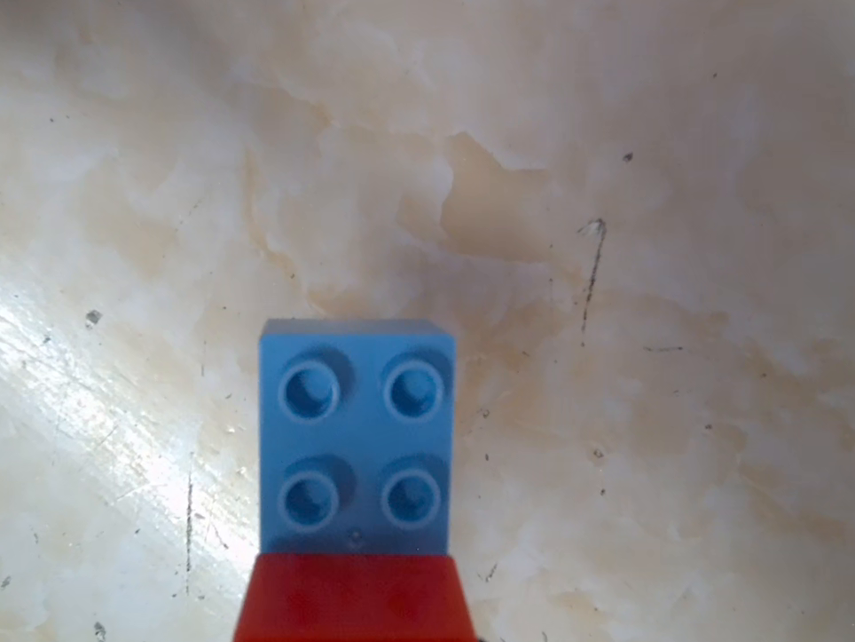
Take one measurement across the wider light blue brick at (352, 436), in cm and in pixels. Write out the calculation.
True size ≈ 3.1 cm
Edges: (259, 436), (452, 438)
Size in the image = √((452 - 259)² + (438 - 436)²) = 193 px
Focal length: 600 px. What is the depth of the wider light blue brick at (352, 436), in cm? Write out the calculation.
Depth = focal length × true size / size in the image = 600 × 3.1 / 193 = 9.6 cm
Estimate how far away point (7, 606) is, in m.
0.172
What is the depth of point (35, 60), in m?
0.152
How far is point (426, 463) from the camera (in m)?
0.097
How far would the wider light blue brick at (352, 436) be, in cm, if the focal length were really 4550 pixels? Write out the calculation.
Depth = focal length × true size / size in the image = 4550 × 3.1 / 193 = 73.1 cm
